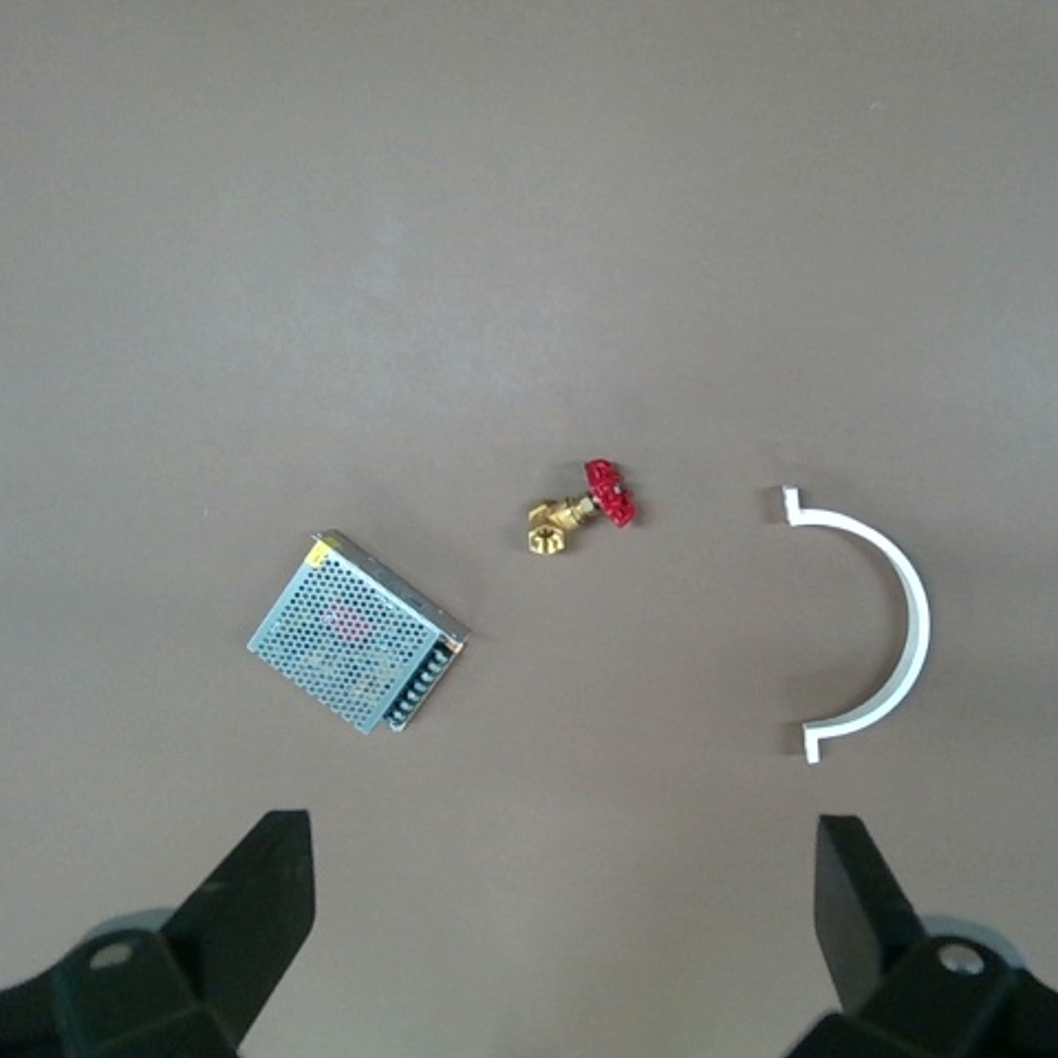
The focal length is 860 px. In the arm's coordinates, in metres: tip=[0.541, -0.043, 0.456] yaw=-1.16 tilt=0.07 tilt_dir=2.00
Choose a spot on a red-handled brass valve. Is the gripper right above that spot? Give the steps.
Red-handled brass valve: pixel (554, 519)
Spot straight below the gripper: (647, 566)
Error right in the picture ≈ -0.062 m
Error up in the picture ≈ 0.038 m
Picture right, in the arm's axes = (cos(yaw), sin(yaw)) = (cos(-1.16), sin(-1.16)) = (0.399, -0.917)
Picture up, in the arm's axes = (-sin(yaw), cos(yaw)) = (0.917, 0.399)
Move = error right * picture right + error up * picture up = -0.062 * (0.399, -0.917) + 0.038 * (0.917, 0.399) = (0.010, 0.072) m
Target = tip + move = (0.541, -0.043) + (0.010, 0.072) = (0.551, 0.029) m
Length of the move = sqrt(0.010^2 + 0.072^2) = 0.073 m
Lined up (within 0.02 m)? 0.073 >= 0.02, so no
